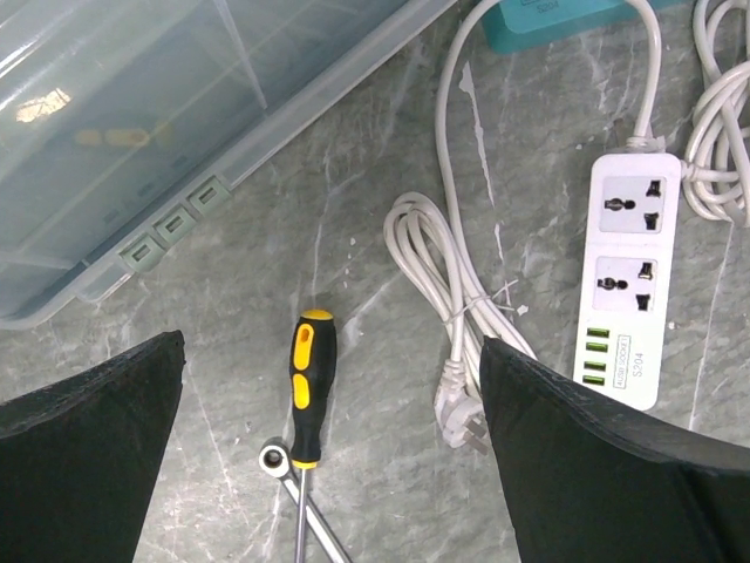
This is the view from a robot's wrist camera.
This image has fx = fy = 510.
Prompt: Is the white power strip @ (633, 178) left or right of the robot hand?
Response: right

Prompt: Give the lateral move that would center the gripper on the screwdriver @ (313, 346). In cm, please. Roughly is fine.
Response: 2 left

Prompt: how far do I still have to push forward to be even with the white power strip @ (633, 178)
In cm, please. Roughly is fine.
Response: 16

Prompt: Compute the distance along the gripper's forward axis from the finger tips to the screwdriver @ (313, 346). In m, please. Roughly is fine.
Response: 0.09

